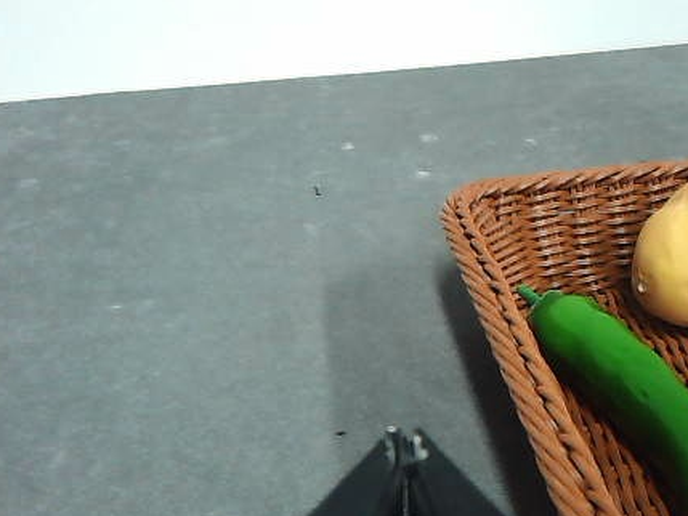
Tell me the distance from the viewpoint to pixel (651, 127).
22.9 inches
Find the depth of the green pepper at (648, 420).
9.6 inches
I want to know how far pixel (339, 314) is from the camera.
14.9 inches
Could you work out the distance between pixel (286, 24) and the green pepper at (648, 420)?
23.5 inches
